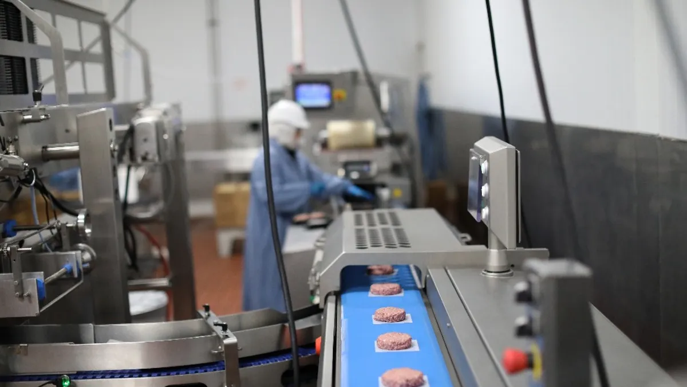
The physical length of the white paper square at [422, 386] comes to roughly 0.4 feet.
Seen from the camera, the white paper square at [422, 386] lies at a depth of 8.4 feet.
